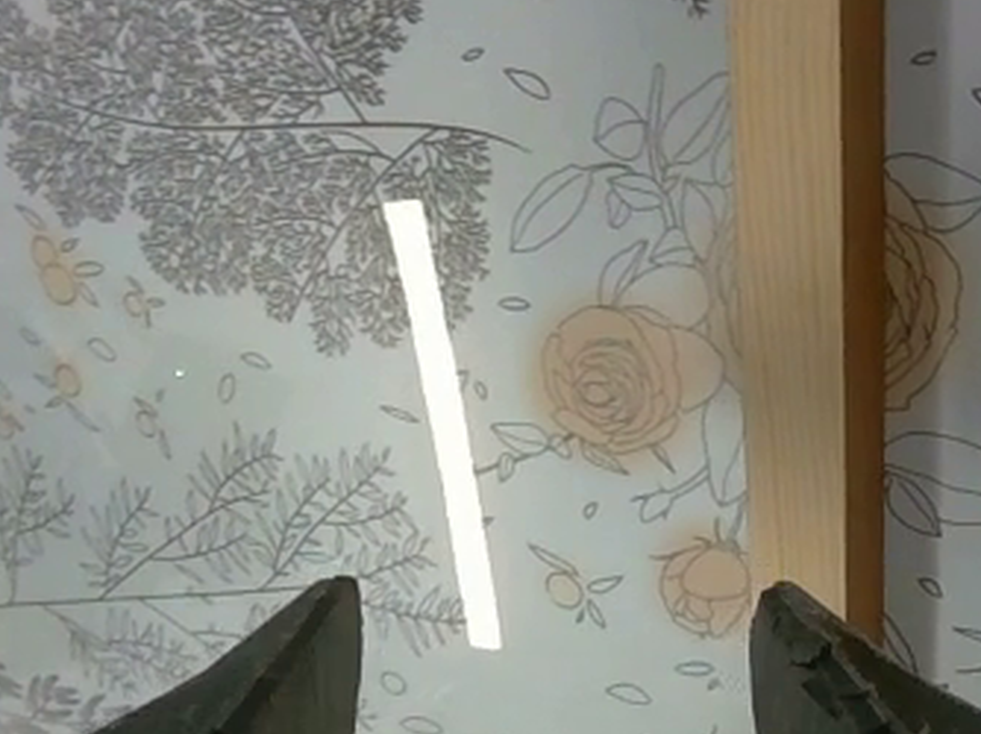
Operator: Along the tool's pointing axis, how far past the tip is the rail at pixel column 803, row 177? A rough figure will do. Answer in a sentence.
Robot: Along where the gripper points, the separation between its tips and the rail at pixel column 803, row 177 is 0.05 m.
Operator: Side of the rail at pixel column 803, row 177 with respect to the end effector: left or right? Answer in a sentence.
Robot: For alignment with the rail at pixel column 803, row 177, the direction of travel is right.
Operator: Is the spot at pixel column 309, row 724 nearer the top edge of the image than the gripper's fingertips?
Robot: No.
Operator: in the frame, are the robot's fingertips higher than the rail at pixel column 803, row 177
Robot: No.
